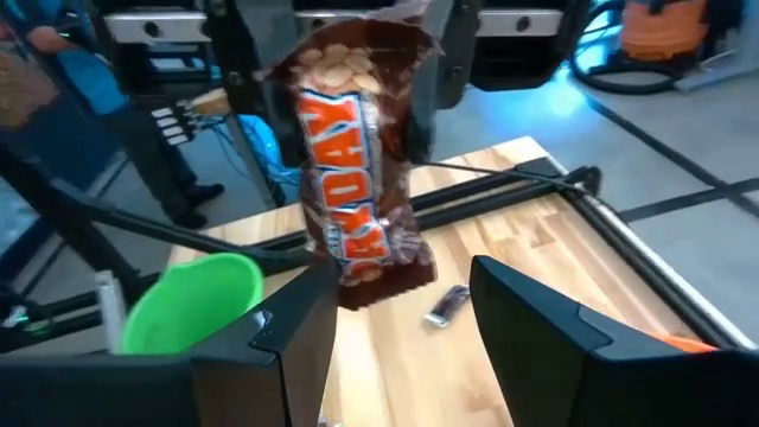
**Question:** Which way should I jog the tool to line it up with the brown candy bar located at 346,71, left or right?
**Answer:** left

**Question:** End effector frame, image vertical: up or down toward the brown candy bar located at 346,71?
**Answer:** up

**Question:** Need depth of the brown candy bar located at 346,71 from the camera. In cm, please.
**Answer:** 8.9

